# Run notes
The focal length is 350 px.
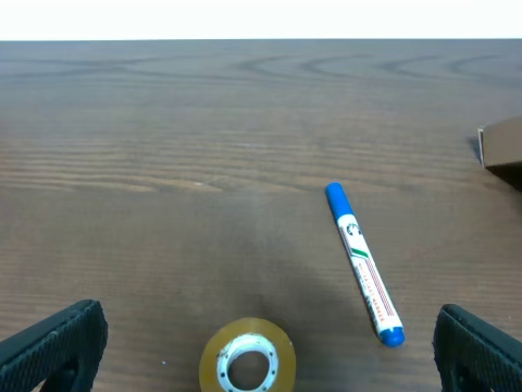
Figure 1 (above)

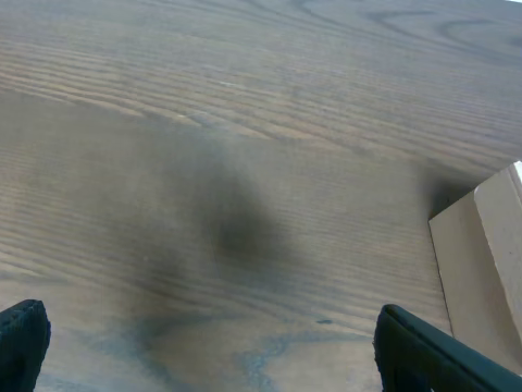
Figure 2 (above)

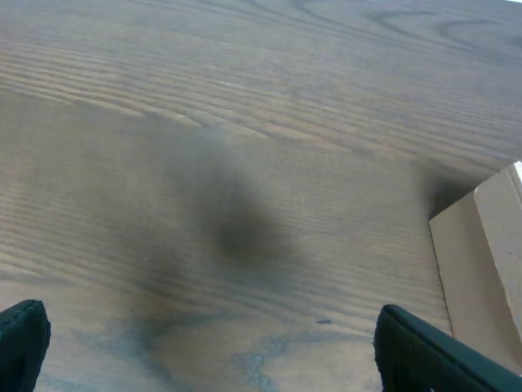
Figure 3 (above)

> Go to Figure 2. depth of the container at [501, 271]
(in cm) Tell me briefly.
About 24.3 cm.
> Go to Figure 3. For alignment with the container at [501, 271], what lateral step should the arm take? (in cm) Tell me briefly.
Something like 20.3 cm to the right.
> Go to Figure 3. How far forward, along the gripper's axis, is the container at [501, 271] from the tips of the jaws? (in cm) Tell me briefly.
Roughly 12.5 cm.
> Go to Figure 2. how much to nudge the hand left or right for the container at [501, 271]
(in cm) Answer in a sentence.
I'd say 20.3 cm to the right.
